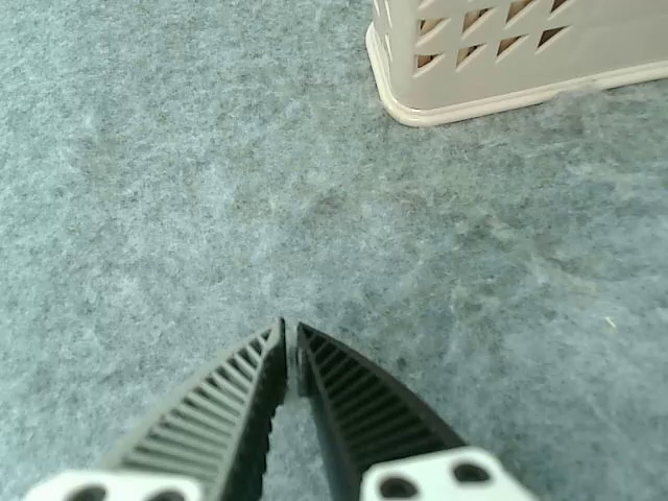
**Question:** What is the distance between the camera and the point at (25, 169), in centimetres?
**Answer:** 19 centimetres from the camera.

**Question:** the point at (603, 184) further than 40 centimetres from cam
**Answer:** no

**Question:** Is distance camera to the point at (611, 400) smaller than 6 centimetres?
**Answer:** no

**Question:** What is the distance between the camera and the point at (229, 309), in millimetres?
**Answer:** 161 millimetres from the camera.

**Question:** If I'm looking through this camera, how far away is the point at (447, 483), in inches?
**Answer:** Maybe 3 inches.

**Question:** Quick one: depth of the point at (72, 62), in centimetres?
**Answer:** Approximately 22 centimetres.

